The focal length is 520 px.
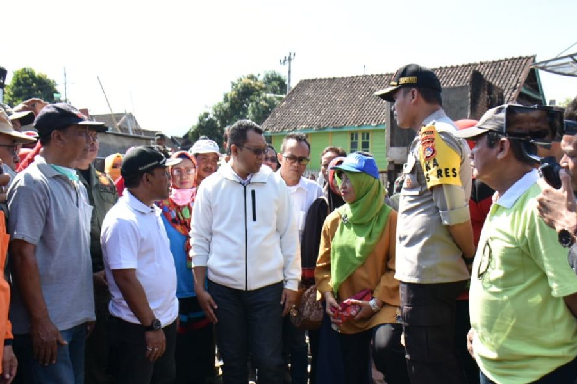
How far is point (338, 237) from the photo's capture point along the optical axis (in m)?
4.05

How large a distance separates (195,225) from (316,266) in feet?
3.45

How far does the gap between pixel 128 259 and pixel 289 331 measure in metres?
1.90

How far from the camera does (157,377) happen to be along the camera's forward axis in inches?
135

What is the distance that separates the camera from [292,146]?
5048mm

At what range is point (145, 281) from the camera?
10.6ft

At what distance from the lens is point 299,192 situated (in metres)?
4.99

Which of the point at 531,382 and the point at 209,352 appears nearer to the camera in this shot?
the point at 531,382

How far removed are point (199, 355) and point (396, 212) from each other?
199 cm

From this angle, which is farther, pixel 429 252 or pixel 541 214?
pixel 429 252

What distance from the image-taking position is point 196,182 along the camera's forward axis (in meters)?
5.48

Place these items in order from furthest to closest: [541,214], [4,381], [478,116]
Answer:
[478,116], [4,381], [541,214]

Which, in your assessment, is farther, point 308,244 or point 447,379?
point 308,244

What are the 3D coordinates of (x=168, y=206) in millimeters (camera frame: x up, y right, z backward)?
(-123, -1013, -4471)

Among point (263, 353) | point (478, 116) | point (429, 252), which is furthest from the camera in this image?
point (478, 116)

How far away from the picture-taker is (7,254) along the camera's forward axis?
2860mm

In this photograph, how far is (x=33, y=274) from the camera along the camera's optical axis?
2795 mm

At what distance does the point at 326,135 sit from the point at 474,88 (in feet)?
65.5

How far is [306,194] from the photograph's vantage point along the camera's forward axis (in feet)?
16.4

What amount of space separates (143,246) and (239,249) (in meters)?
0.79

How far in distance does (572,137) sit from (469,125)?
60.0 inches

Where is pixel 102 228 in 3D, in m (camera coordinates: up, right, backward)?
(-0.23, -1.15, -3.29)

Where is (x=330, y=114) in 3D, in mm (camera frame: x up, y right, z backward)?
(3841, 2100, -25930)
